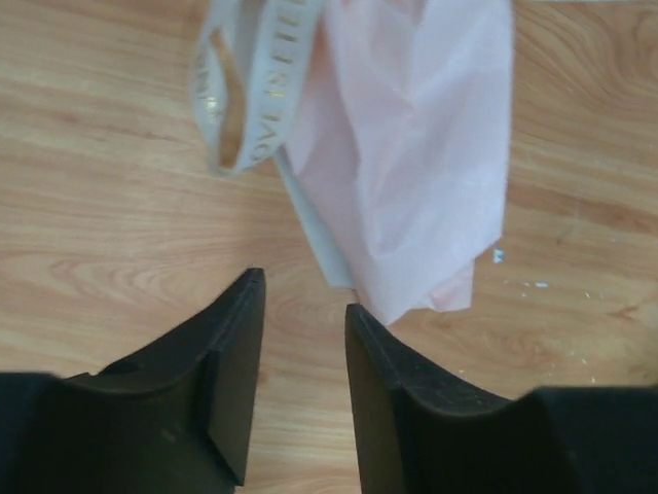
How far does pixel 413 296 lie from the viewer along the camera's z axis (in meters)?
0.225

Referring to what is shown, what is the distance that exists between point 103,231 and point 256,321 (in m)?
0.142

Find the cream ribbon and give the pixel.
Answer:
[254, 103]

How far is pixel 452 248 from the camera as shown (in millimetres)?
215

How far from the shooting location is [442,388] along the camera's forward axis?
0.255 feet

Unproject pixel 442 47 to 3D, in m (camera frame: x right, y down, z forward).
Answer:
(0.046, -0.081, 0.183)

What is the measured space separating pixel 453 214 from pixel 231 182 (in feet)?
0.379

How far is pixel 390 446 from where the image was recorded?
0.236ft

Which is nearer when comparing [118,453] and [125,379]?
[118,453]

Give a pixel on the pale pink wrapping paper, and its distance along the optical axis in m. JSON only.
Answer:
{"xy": [413, 154], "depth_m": 0.197}

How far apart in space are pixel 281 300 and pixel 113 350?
0.104 m

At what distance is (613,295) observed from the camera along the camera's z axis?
0.316m

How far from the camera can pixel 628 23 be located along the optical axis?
0.252 metres

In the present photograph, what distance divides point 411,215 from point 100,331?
187mm

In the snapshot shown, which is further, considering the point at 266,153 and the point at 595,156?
the point at 595,156

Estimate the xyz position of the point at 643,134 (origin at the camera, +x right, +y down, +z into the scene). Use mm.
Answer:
(189, -68, 278)

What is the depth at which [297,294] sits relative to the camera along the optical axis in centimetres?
26.7

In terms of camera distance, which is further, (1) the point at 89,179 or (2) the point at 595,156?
(2) the point at 595,156

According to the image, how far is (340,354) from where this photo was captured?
287 millimetres
